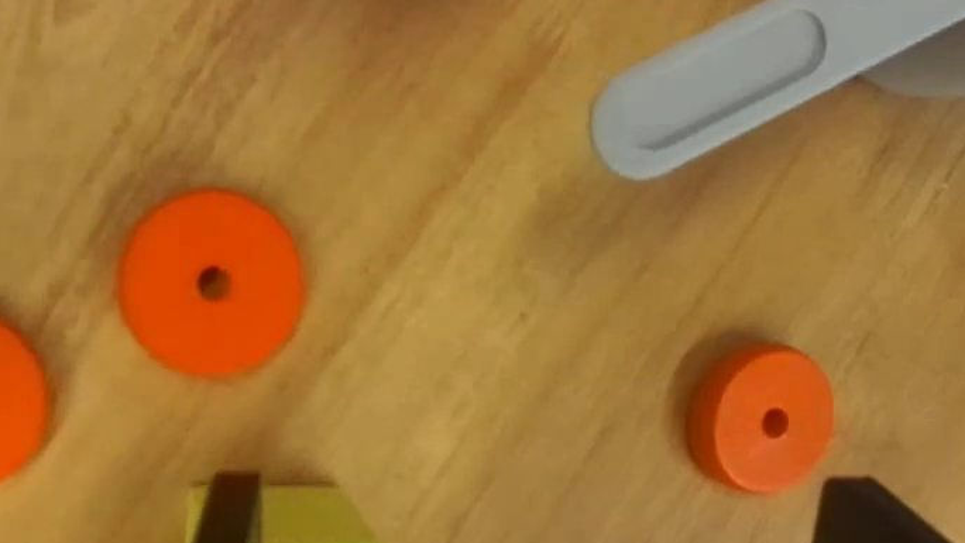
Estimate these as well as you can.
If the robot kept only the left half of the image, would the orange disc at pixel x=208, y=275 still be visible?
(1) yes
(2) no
1
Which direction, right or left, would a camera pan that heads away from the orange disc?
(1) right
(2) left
1
